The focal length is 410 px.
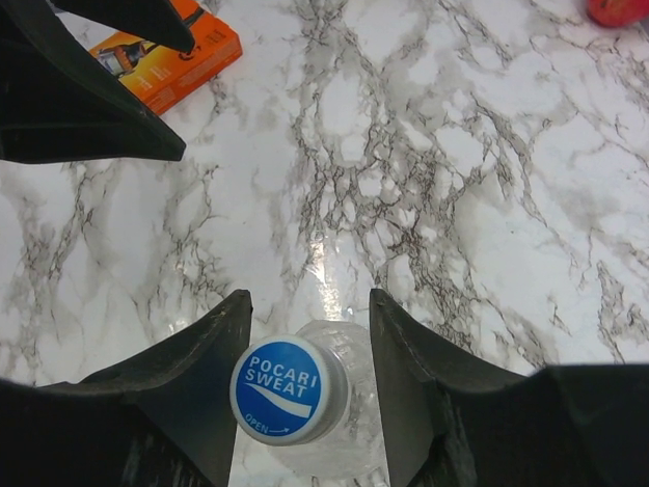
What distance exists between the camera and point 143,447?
0.207ft

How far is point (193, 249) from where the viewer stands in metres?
0.355

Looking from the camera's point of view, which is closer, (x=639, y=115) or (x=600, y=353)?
(x=600, y=353)

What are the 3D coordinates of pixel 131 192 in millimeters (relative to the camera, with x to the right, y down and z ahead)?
(-180, -47, 378)

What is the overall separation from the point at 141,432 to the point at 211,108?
401 millimetres

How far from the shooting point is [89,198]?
1.236 ft

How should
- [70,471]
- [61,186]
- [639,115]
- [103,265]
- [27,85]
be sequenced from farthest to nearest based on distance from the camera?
1. [639,115]
2. [61,186]
3. [103,265]
4. [27,85]
5. [70,471]

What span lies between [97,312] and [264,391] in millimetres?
272

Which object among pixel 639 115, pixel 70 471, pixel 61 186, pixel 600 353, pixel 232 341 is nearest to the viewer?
pixel 70 471

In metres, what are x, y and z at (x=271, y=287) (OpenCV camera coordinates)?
(-0.044, 0.036, 0.341)

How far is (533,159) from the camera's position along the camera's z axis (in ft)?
1.271

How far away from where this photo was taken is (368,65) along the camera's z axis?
0.436 meters

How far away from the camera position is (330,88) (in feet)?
1.392

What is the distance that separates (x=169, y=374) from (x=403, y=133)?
1.199ft

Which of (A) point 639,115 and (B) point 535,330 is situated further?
(A) point 639,115

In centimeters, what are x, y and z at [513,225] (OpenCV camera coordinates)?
(16.8, -1.6, 36.0)

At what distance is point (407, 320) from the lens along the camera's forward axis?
4.30 inches

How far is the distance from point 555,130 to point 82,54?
1.329 ft

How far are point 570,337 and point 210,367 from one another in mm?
320

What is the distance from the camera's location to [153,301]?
337 millimetres

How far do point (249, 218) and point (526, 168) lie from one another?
264 millimetres

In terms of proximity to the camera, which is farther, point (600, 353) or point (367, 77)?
point (367, 77)

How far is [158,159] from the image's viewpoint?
0.213 meters
